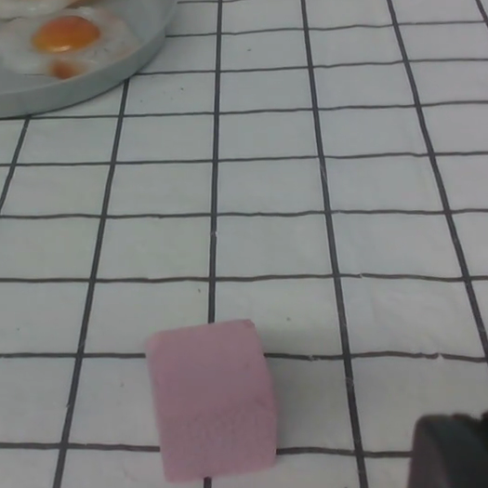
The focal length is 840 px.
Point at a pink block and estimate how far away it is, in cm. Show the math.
Position in the image: (207, 364)
Endpoints: (203, 326), (225, 474)
Size in the image = √((225 − 203)² + (474 − 326)²) = 150 px
Actual size ≈ 4.7 cm
Depth = focal length × actual size ÷ size in the image = 840 × 4.7 ÷ 150 = 26.3 cm
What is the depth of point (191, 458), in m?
0.260
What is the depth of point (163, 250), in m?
0.350
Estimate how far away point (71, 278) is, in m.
0.343
